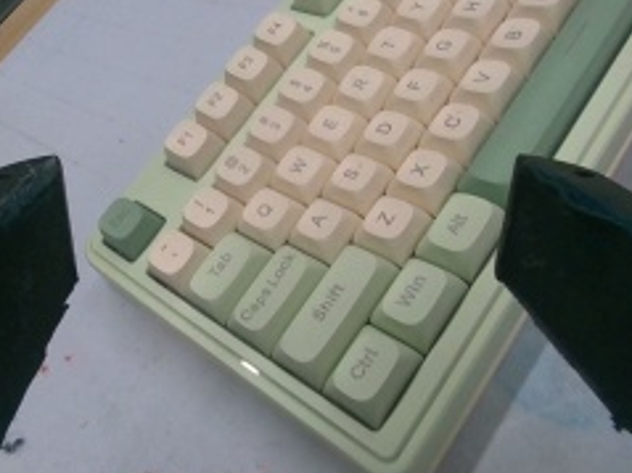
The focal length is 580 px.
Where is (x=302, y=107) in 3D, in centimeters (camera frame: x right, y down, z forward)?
(-0.5, -4.6, 20.2)

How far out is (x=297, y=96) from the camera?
203mm

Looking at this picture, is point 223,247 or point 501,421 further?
point 223,247

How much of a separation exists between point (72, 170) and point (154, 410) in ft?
0.481

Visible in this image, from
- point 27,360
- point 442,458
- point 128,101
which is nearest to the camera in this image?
point 27,360

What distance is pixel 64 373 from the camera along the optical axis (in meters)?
0.220

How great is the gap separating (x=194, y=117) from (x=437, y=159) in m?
0.096

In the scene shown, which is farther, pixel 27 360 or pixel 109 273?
pixel 109 273

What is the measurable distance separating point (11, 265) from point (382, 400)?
0.327 ft

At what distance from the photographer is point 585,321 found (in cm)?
8.8

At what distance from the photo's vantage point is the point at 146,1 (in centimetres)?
34.8

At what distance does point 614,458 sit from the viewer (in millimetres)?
149

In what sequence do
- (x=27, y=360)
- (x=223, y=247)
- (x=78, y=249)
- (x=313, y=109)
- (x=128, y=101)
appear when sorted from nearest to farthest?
(x=27, y=360)
(x=223, y=247)
(x=313, y=109)
(x=78, y=249)
(x=128, y=101)

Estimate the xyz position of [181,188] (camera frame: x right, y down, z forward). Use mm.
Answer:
(-50, -18, 208)

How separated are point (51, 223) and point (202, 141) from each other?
0.391ft

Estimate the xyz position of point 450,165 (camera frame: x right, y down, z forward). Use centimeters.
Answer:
(3.9, -2.1, 17.4)

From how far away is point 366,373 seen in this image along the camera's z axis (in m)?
0.150

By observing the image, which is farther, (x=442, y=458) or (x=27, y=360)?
(x=442, y=458)

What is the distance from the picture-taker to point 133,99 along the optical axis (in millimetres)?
299

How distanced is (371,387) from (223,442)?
6.4cm

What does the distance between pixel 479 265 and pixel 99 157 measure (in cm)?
20.3

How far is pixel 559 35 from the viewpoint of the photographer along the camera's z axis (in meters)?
0.185

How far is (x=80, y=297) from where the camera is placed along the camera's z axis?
9.38 inches
